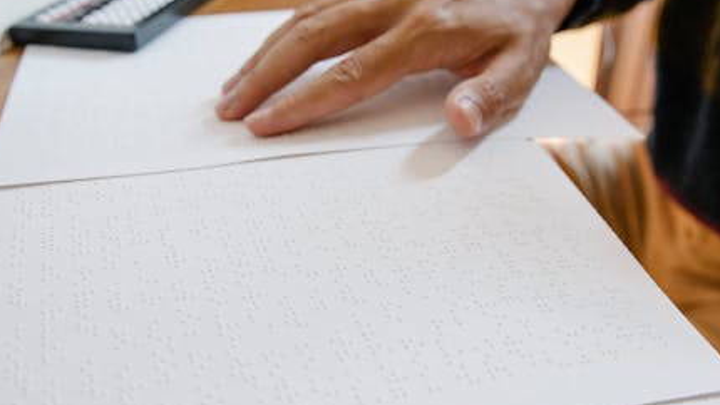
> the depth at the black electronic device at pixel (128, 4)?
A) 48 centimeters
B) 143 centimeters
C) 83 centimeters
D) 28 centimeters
A
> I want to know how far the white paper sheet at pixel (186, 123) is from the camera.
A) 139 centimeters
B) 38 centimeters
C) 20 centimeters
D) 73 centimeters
B
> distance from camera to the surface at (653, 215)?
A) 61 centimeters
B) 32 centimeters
A
